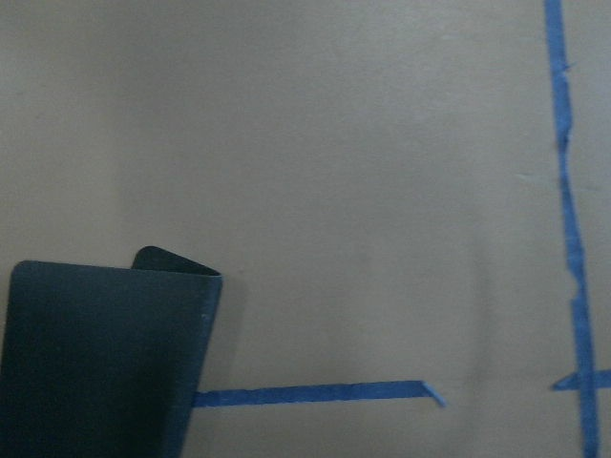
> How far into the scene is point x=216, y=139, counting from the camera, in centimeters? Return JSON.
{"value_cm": 28}
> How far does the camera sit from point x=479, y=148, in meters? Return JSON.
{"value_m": 0.27}
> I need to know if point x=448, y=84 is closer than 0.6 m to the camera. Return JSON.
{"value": true}
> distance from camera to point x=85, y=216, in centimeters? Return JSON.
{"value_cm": 29}
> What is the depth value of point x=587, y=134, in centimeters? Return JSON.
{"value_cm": 27}
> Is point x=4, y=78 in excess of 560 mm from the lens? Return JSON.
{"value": false}
